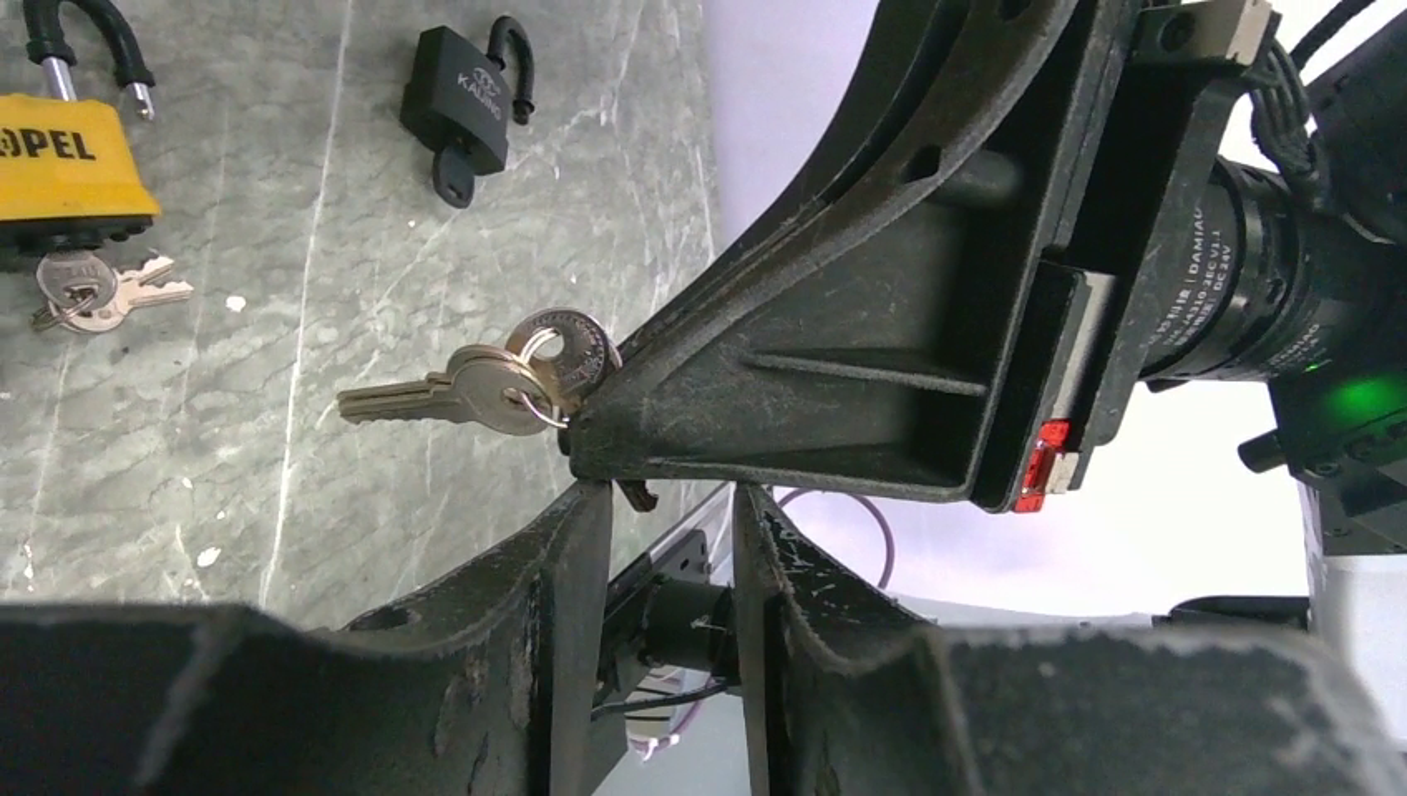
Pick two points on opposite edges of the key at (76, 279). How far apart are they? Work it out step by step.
Actual size ≈ 1.7 cm
Endpoints: (74, 251), (79, 304)
Size in pixels = √((79 - 74)² + (304 - 251)²) = 53 px
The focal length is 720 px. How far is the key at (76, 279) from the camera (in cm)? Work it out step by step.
Depth = focal length × actual size / size in pixels = 720 × 1.7 / 53 = 23.1 cm
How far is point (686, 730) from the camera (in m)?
0.605
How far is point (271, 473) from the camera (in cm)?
28.3
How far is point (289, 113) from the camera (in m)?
0.289
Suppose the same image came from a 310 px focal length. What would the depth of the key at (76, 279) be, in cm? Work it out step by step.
Depth = focal length × actual size / size in pixels = 310 × 1.7 / 53 = 9.9 cm
